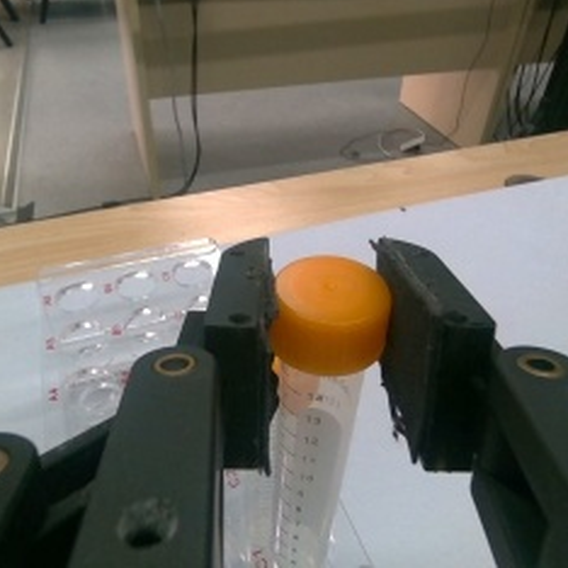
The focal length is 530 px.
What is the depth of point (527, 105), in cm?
169.3
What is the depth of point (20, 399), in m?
0.26
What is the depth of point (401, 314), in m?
0.09
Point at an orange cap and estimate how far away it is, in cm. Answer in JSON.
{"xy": [328, 331], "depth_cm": 9.3}
